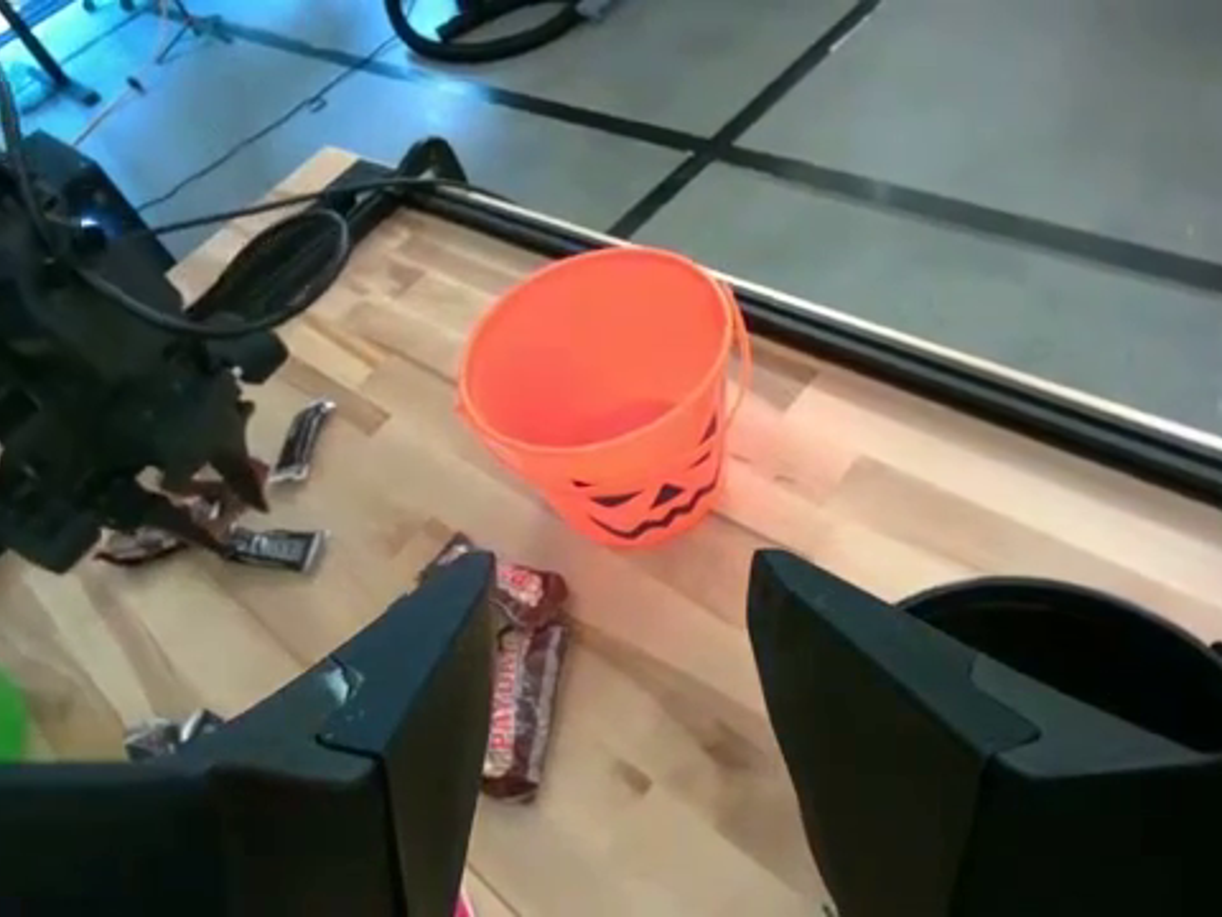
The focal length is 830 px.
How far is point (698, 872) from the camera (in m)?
0.37
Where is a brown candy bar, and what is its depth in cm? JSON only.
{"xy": [528, 648], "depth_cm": 44.6}
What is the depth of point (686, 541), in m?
0.48
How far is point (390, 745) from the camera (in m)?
0.06
